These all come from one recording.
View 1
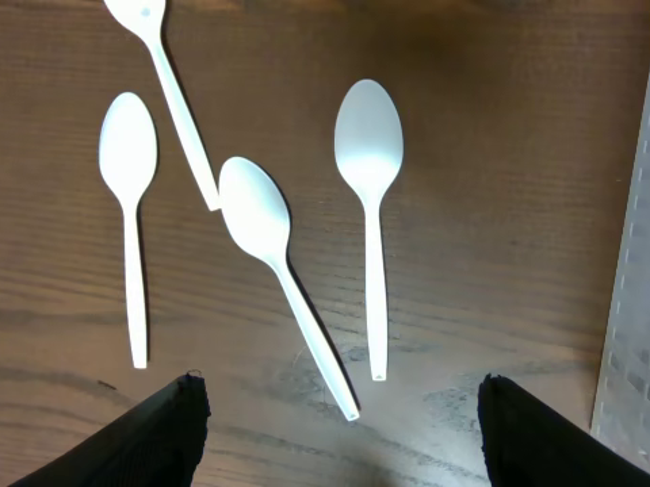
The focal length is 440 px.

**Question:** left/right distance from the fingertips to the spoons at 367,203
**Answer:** The TCP must translate sideways to align with the spoons at 367,203, by 1.7cm right.

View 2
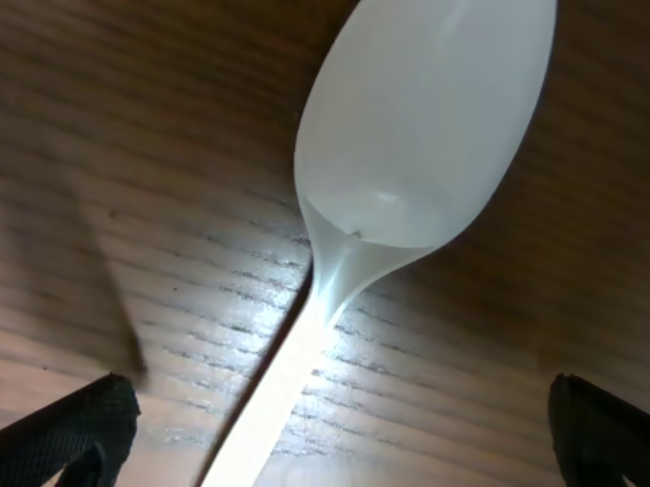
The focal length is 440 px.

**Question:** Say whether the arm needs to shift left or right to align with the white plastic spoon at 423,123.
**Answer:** In the photo, the white plastic spoon at 423,123 is found to the right of the gripper.

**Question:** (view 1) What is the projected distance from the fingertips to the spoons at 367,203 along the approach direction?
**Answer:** Looking down the gripper's axis, the fingertips are behind the spoons at 367,203 by 16.1cm.

